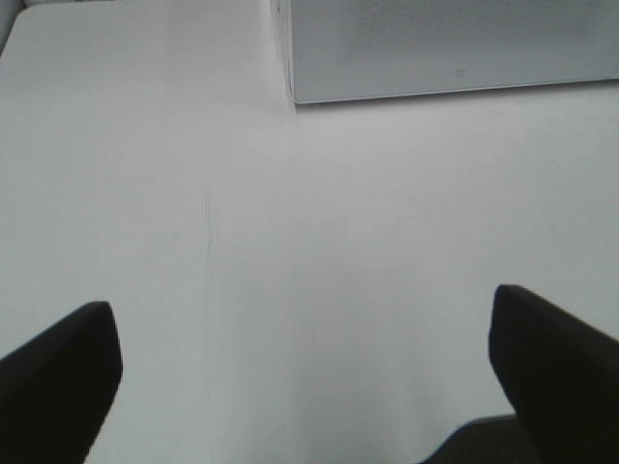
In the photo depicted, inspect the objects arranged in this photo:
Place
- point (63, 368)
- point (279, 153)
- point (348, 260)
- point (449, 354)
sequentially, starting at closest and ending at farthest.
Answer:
point (63, 368) → point (449, 354) → point (348, 260) → point (279, 153)

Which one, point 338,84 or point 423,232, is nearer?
point 423,232

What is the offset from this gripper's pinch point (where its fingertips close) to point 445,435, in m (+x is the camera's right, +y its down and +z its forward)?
(0.096, 0.125, 0.214)

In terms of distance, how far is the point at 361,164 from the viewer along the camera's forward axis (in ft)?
1.568

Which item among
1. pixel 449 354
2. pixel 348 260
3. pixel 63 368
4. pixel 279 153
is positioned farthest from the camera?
pixel 279 153

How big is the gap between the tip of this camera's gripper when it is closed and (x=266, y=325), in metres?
0.270

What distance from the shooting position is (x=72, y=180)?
0.469 metres

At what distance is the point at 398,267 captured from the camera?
1.349ft

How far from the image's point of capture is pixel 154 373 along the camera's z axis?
0.361 meters

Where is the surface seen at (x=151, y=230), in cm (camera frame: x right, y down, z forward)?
(-14.2, 1.8, 43.5)

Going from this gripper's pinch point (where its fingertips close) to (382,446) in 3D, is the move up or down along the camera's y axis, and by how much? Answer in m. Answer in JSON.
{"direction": "down", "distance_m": 0.130}

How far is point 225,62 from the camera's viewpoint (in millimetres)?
570

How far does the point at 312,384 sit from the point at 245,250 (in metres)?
0.129

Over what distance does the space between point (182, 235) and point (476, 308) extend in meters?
0.260

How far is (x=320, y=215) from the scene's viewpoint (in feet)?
1.455

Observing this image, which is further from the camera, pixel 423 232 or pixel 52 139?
pixel 52 139

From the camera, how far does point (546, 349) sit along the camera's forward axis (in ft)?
0.320

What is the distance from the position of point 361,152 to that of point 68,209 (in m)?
0.287

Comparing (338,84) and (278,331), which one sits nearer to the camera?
(278,331)

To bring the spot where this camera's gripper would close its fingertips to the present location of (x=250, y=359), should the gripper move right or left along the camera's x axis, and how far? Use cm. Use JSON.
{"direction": "left", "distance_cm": 4.3}

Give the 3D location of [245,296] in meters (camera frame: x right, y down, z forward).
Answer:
(-0.052, 0.071, 0.397)

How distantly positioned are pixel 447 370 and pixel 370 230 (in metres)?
0.134

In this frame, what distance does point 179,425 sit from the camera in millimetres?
340

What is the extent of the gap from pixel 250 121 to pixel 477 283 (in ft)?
0.922

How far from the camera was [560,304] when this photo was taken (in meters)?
0.390

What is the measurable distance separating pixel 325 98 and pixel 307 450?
0.335m

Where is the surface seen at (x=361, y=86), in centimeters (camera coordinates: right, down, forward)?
(5.6, -13.0, 50.1)
